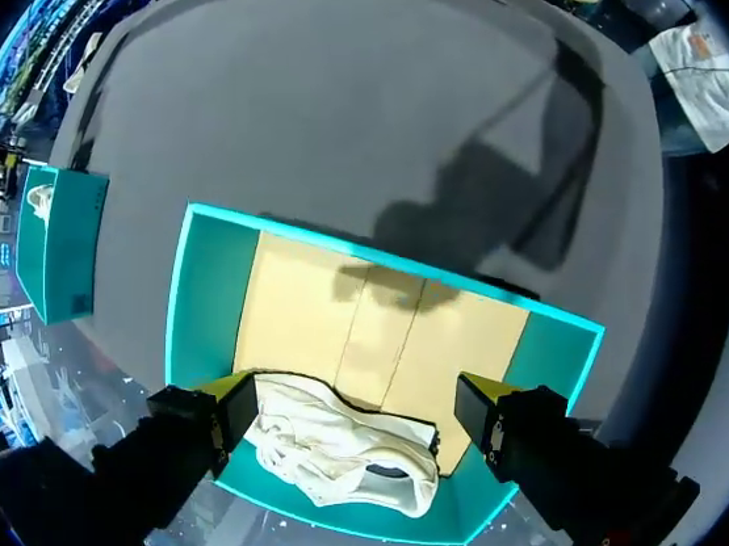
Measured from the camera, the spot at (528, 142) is 29 centimeters away.
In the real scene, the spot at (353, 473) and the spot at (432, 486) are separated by 9 centimeters, point to point.
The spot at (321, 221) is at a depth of 33 centimeters.
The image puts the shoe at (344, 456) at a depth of 24 centimeters.
